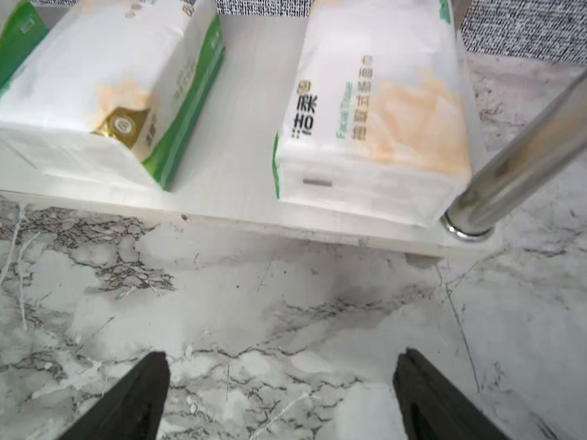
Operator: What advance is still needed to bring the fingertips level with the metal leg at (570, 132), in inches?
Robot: 1.3 inches.
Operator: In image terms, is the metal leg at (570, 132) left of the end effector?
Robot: No.
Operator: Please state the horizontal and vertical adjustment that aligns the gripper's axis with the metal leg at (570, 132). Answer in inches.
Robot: Right by 3.8 inches, up by 2.7 inches.
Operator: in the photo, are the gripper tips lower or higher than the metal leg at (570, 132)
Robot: Lower.
